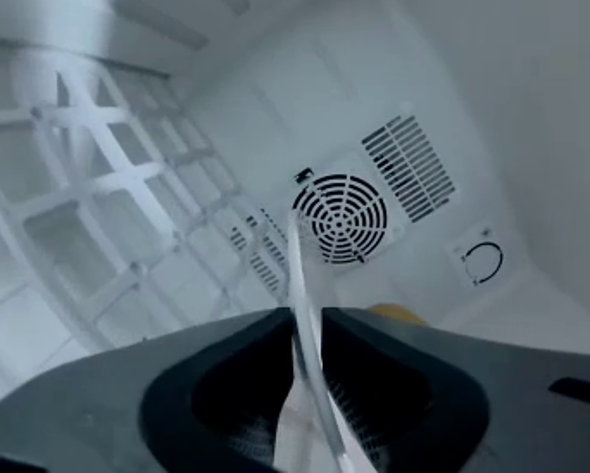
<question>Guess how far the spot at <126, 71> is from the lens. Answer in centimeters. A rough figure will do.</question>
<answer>12 centimetres</answer>
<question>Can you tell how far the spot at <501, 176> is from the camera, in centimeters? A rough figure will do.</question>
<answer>18 centimetres</answer>
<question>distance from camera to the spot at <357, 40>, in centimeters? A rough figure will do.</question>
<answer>15 centimetres</answer>
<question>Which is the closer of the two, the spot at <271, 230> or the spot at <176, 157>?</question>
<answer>the spot at <176, 157></answer>
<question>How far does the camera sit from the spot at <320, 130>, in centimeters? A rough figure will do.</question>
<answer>18 centimetres</answer>
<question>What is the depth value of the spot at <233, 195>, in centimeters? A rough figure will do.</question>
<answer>19 centimetres</answer>
